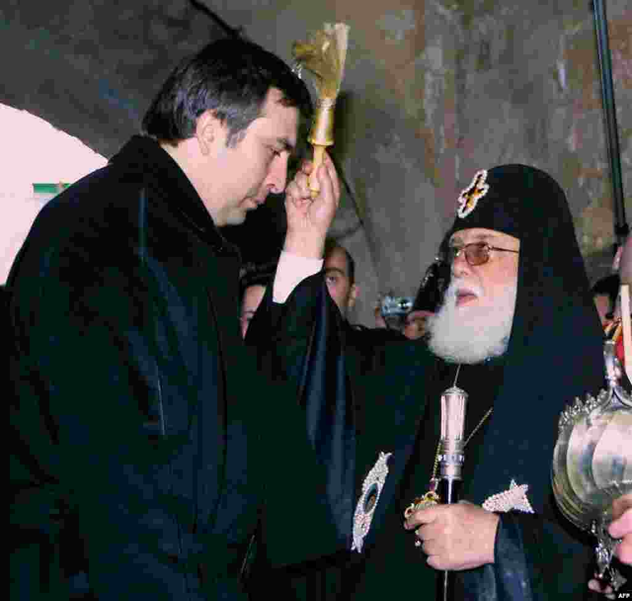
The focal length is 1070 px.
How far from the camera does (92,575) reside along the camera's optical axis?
2.20 meters

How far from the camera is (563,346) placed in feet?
10.7

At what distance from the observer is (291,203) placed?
353cm

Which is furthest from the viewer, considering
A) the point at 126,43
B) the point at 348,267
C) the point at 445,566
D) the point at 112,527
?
the point at 126,43

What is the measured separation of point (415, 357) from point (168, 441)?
5.55ft

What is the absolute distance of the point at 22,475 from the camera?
2.26 meters

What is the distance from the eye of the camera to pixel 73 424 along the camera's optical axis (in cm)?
219

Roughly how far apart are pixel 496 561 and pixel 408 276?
3644mm

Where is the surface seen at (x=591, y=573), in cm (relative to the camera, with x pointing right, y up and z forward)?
(76, -75, 297)

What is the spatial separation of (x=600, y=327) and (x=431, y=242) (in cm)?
302

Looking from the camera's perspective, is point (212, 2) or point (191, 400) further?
point (212, 2)

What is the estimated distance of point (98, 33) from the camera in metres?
6.86

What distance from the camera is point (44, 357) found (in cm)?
221

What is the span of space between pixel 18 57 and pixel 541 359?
4932 millimetres

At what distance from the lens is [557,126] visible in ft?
18.3

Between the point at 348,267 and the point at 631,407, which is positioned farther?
the point at 348,267

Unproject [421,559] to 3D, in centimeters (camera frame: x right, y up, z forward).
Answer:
(32, -80, 331)

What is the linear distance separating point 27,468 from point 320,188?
156 cm

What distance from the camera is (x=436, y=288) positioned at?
4387mm

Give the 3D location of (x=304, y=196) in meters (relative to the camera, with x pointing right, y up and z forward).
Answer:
(-0.04, 0.34, 3.52)

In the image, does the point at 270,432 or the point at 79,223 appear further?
the point at 270,432

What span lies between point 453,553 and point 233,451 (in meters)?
0.82

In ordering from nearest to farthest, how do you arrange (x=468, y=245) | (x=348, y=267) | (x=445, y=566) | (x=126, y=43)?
(x=445, y=566) < (x=468, y=245) < (x=348, y=267) < (x=126, y=43)
